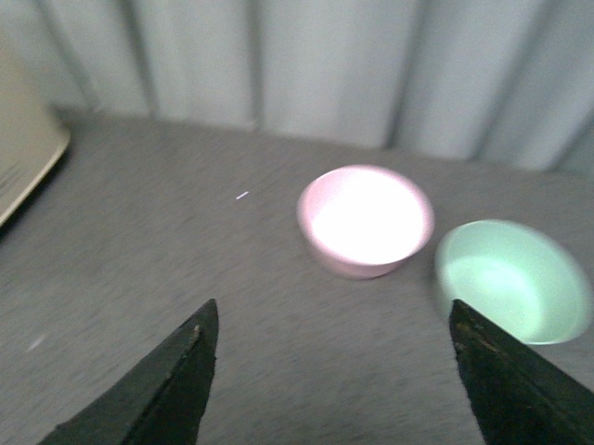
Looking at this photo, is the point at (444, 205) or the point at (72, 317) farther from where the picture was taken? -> the point at (444, 205)
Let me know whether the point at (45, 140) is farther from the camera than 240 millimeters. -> yes
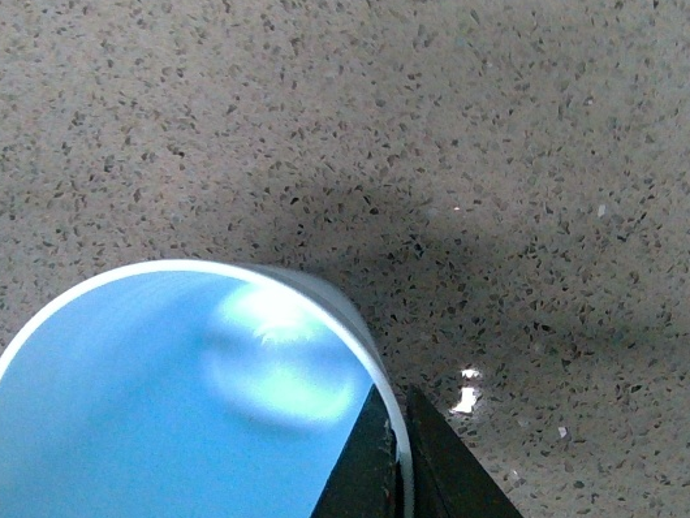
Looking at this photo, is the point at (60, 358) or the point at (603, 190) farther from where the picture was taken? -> the point at (603, 190)
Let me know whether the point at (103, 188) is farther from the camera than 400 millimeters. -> no
